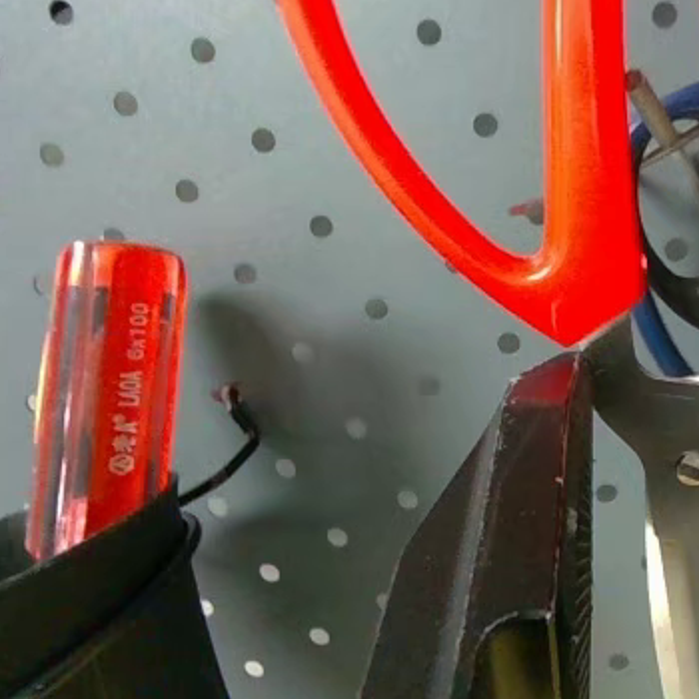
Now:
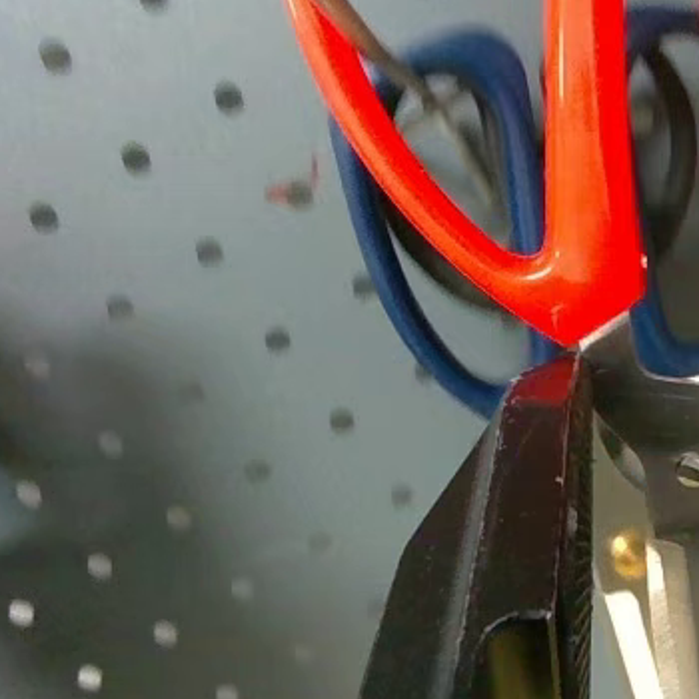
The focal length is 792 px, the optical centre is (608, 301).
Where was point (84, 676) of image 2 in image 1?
[315, 636]
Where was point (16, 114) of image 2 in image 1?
[308, 137]
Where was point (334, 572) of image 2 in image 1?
hidden
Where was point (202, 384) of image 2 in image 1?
[439, 379]
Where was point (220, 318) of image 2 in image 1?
[460, 321]
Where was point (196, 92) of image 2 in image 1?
[458, 119]
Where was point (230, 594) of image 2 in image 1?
hidden
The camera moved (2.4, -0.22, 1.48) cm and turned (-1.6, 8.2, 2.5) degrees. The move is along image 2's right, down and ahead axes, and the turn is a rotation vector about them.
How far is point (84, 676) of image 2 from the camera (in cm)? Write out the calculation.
Same point in image 1: (315, 636)
Lens distortion: too large to triangulate
Estimated depth ~ 21.6 cm
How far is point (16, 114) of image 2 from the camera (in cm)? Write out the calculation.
Same point in image 1: (308, 137)
Lens distortion: small
With the camera's turn undone = (308, 137) rotated by (1.6, -8.2, -2.5) degrees = (159, 118)
Shift in x = 159 - 16 = 143 px
Pixels from centre = 159 - 608 = -449 px
Depth = (focal length * move right - pixels from centre * move ahead) / shift = (792 * 2.4 - (-449) * 1.48) / 143 = (1900.8 - (-664.52)) / 143 = 2565.32 / 143 = 17.9 cm
